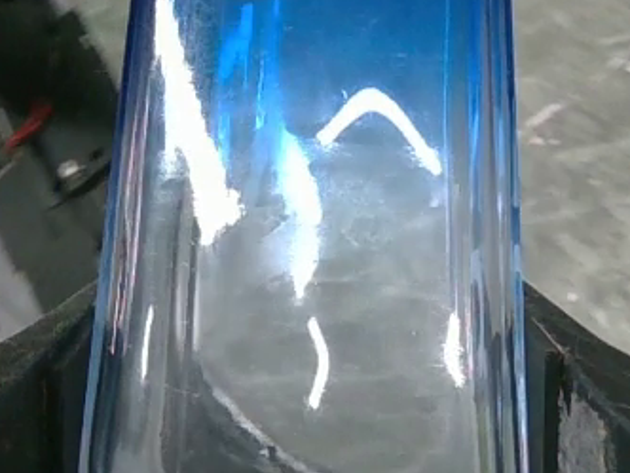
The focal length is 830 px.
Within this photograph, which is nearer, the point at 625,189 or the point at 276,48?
the point at 276,48

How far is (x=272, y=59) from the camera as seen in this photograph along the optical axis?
124mm

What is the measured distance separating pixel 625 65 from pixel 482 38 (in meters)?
0.316

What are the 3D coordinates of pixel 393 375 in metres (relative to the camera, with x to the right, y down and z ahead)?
(0.011, 0.019, 0.112)

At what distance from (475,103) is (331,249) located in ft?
0.099

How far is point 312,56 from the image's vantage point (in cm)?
12.3

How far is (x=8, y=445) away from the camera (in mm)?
90

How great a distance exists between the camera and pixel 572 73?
415 millimetres

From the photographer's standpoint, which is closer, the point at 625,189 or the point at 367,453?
the point at 367,453

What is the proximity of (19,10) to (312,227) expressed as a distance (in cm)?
48.3

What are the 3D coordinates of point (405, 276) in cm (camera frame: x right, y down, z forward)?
(1.3, 0.5, 11.5)

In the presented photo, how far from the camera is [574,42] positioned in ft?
1.364

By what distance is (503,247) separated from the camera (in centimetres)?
11.5

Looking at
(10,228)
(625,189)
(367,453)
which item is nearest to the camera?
(367,453)

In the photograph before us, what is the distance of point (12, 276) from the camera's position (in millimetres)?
553

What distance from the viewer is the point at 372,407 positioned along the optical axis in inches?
4.39

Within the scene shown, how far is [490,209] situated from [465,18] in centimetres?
3.0

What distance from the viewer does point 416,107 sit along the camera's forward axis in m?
0.120

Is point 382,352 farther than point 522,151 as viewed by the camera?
No

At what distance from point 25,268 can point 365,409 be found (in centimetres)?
47.9

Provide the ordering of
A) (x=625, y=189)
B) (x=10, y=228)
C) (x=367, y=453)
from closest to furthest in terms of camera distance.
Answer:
(x=367, y=453)
(x=625, y=189)
(x=10, y=228)

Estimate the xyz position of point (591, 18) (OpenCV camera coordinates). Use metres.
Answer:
(0.143, -0.113, 0.413)

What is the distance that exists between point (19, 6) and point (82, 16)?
0.040 m
